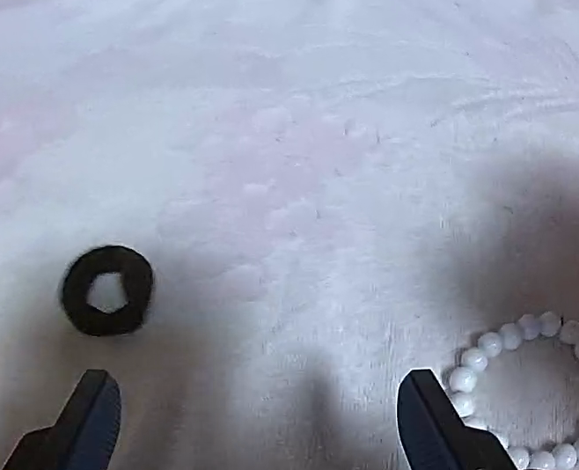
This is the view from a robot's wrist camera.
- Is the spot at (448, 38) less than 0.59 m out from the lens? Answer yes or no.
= yes
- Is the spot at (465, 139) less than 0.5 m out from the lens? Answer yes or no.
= yes
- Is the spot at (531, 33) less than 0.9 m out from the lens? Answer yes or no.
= yes
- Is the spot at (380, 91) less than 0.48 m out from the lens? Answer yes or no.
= yes
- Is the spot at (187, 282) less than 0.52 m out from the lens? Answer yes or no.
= yes
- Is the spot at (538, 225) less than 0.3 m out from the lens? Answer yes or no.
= yes
